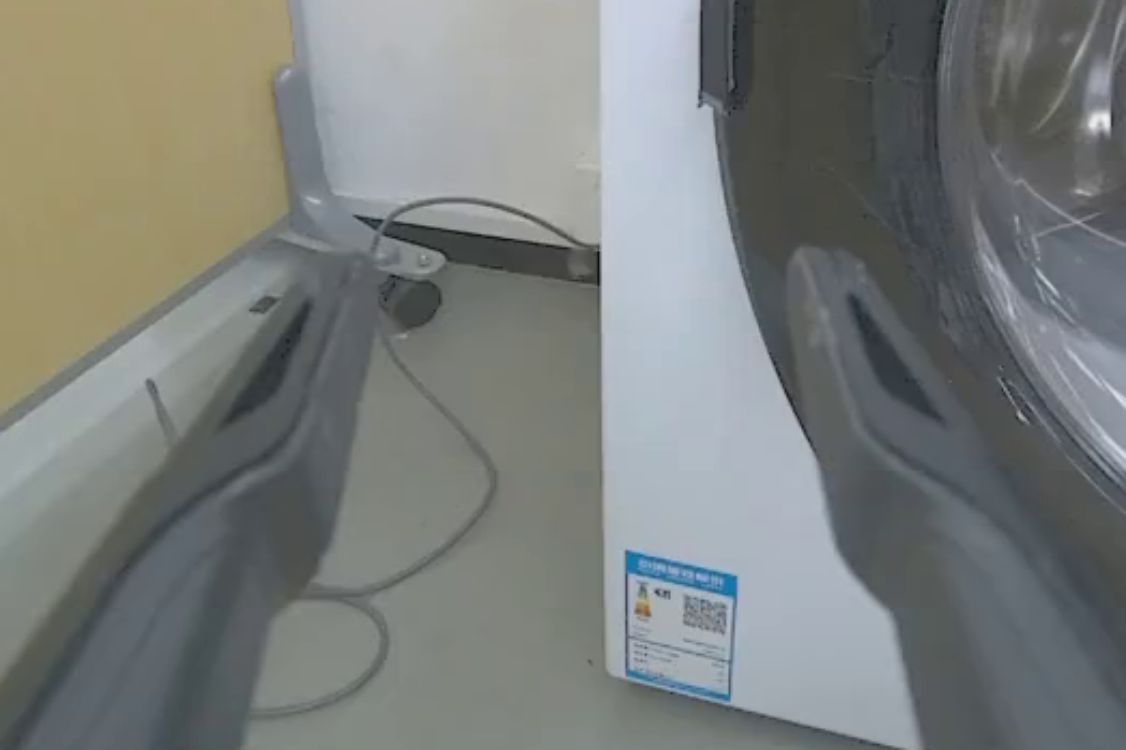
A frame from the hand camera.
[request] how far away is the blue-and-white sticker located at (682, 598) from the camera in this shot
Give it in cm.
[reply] 62.7 centimetres
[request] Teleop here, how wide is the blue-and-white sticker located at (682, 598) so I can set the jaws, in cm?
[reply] 6.7 centimetres
